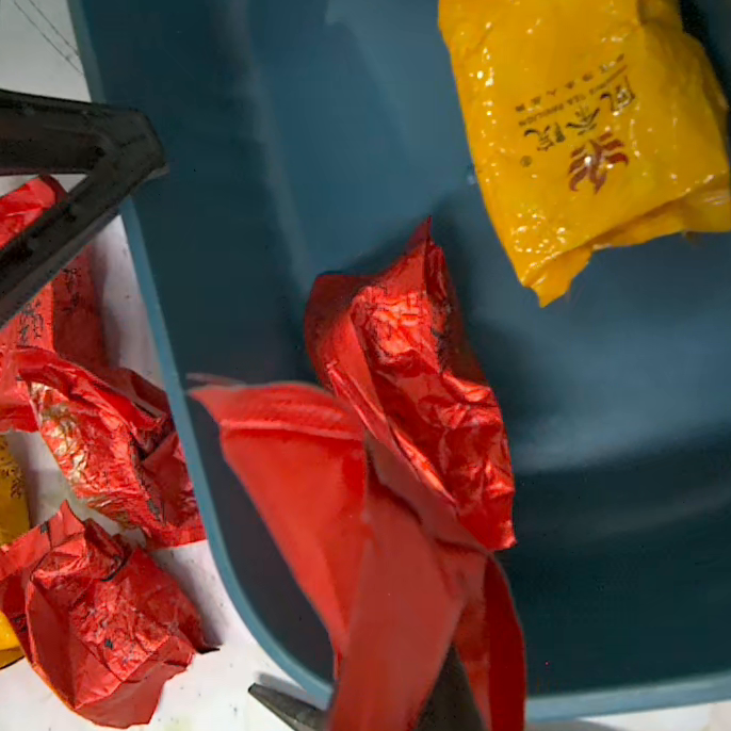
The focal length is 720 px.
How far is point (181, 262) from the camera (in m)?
0.21
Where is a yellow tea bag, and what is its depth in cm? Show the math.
Pixel: (588, 93)
Opposite edges: (459, 94), (680, 16)
Size in pixels = √((680 - 459)² + (94 - 16)²) = 234 px
Physical size ≈ 5.5 cm
Depth = focal length × physical size / size in pixels = 720 × 5.5 / 234 = 16.9 cm
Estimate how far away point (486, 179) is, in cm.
18.6
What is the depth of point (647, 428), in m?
0.21
